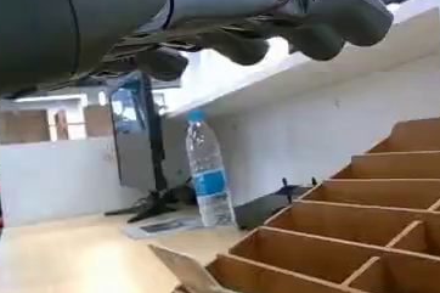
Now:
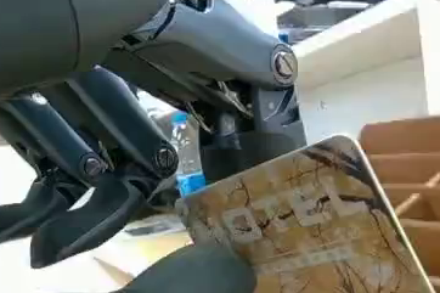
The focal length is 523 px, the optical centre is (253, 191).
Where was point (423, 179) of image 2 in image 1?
out of view
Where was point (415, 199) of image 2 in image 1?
out of view
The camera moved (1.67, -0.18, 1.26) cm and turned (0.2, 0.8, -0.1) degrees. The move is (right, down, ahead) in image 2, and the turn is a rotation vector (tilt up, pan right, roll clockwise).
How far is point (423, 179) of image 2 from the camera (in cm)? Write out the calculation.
Match in image 1: out of view, so can't triangulate
Depth by eye ≈ 22.3 cm
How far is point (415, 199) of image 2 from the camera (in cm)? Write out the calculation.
Match in image 1: out of view, so can't triangulate
Depth by eye ≈ 19.7 cm
